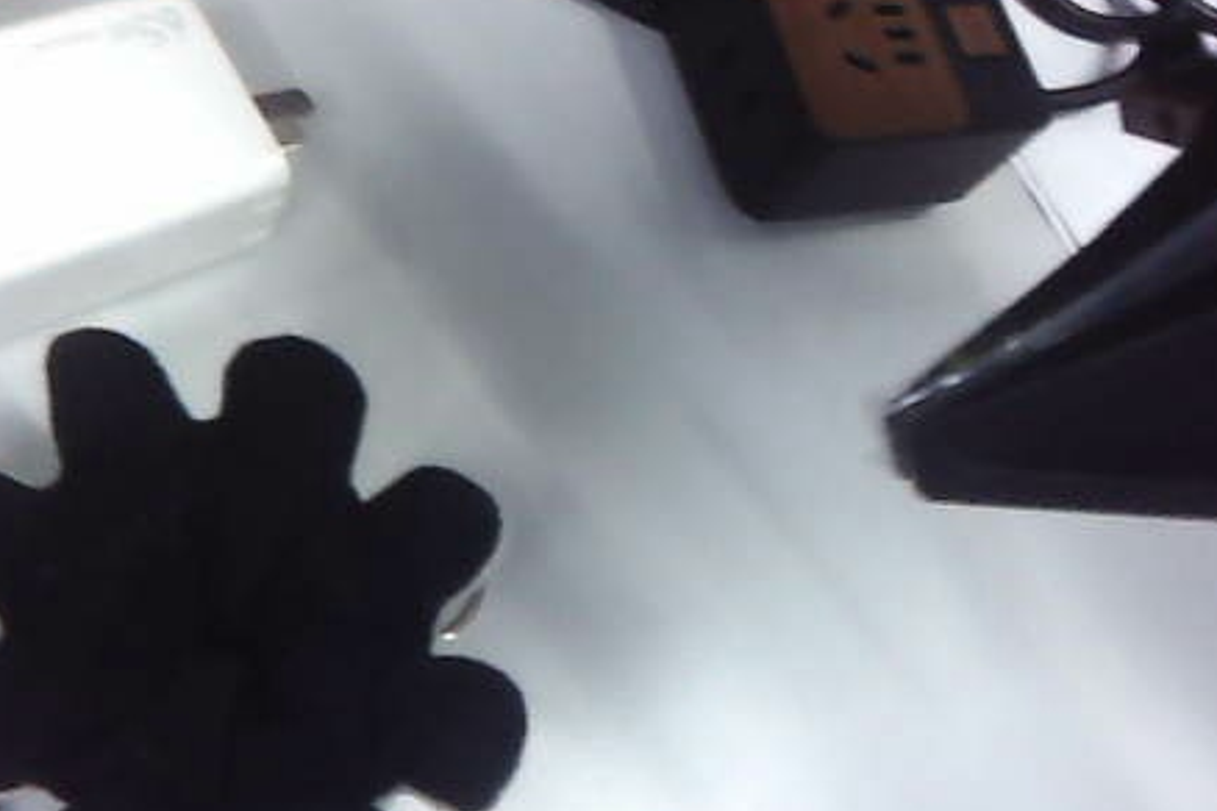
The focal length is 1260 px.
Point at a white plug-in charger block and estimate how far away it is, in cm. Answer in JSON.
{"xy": [87, 154], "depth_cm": 20.9}
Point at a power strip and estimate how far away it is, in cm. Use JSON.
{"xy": [851, 62], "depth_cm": 27.1}
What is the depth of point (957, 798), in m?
0.264
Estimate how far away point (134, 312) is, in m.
0.235
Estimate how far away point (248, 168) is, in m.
0.219
